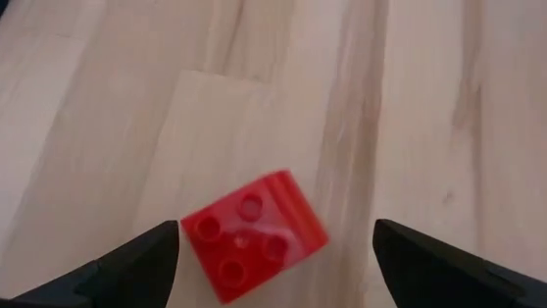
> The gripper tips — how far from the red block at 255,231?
0.009 meters
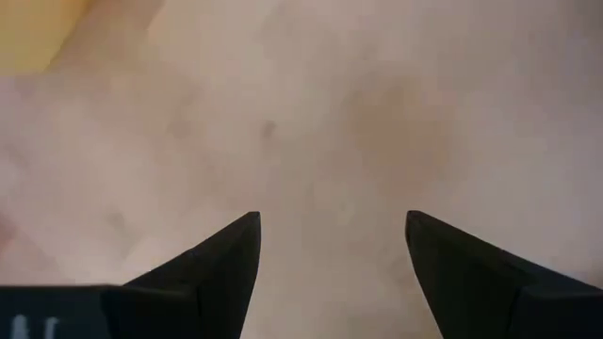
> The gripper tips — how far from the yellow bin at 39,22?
0.182 meters
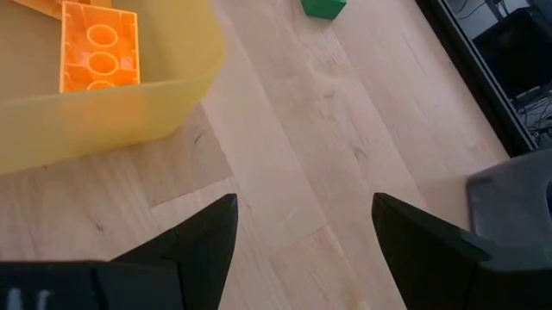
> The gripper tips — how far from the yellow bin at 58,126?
0.090 meters
